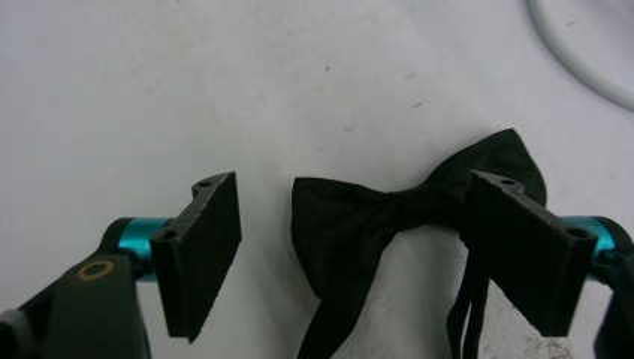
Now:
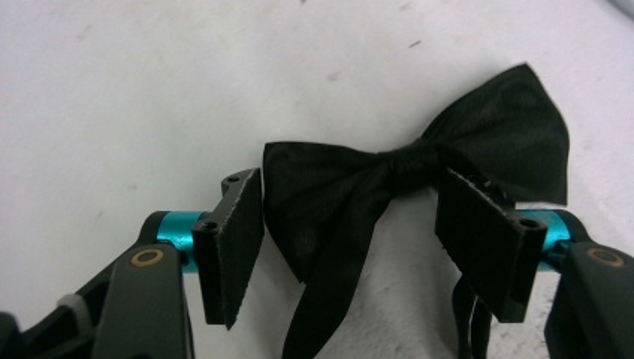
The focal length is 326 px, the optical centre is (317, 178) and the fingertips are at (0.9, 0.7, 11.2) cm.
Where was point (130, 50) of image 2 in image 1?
[187, 101]
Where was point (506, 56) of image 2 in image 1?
[491, 117]
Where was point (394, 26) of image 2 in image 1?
[400, 90]
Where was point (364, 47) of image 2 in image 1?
[375, 106]
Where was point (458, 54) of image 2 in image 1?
[452, 115]
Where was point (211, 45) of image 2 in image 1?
[252, 100]
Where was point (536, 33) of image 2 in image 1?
[516, 100]
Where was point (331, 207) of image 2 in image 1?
[347, 235]
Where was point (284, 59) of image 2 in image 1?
[310, 113]
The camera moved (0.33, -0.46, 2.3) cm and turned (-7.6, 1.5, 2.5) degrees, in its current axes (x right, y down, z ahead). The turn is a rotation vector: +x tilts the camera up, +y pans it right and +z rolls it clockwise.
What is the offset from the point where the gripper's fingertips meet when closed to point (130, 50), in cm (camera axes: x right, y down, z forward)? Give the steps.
In image 1: (187, 101)
Lens distortion: small
Corrected for the turn = (187, 101) rotated by (7.6, -1.5, -2.5) degrees = (167, 59)
Shift in x = 167 - 130 = 37 px
Pixels from centre = 167 - 317 = -150 px
Depth = (focal length * move right - pixels from centre * move ahead) / shift = (326 * 0.33 - (-150) * 2.3) / 37 = (107.58 - (-345)) / 37 = 452.58 / 37 = 12.2 cm
Right of the camera = (x - centre x) * depth / focal length = (130 - 317) * 12.2 / 326 = -7.0 cm
Down from the camera = (y - centre y) * depth / focal length = (50 - 178) * 12.2 / 326 = -4.8 cm
Offset = (right, down, depth) - fingertips = (-7.0, -4.8, 12.2) - (0.9, 0.7, 11.2) = (-7.9, -5.5, 1.0) cm
Between the fingers? no
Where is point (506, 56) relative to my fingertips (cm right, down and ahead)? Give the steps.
In image 1: (491, 117)
Lens distortion: small
Corrected for the turn = (491, 117) rotated by (7.6, -1.5, -2.5) degrees = (482, 64)
Shift in x = 482 - 506 = -24 px
Pixels from centre = 482 - 317 = 165 px
Depth = (focal length * move right - pixels from centre * move ahead) / shift = (326 * 0.33 - 165 * 2.3) / (-24) = (107.58 - 379.5) / (-24) = -271.92 / (-24) = 11.3 cm
Right of the camera = (x - centre x) * depth / focal length = (506 - 317) * 11.3 / 326 = 6.6 cm
Down from the camera = (y - centre y) * depth / focal length = (56 - 178) * 11.3 / 326 = -4.2 cm
Offset = (right, down, depth) - fingertips = (6.6, -4.2, 11.3) - (0.9, 0.7, 11.2) = (5.7, -4.9, 0.1) cm
Between the fingers? no
